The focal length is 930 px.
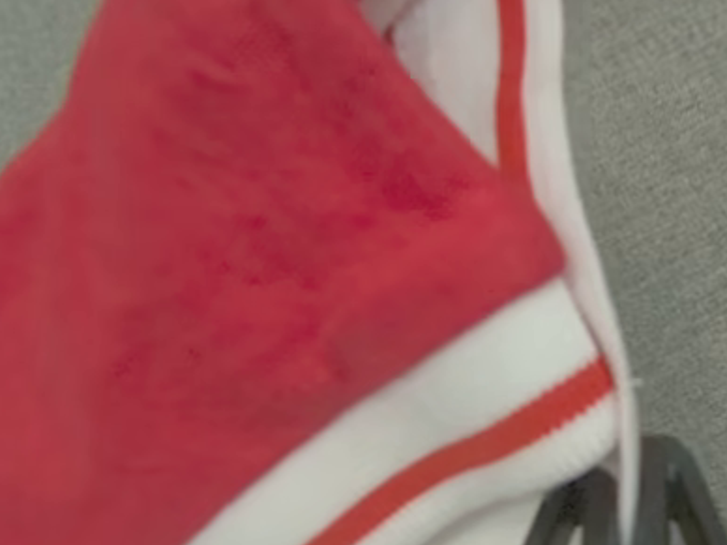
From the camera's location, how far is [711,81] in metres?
0.18

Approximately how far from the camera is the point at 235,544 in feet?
0.49

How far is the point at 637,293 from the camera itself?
0.17 m

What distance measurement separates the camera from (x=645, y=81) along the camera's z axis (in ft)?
0.60

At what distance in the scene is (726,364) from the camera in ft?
0.51
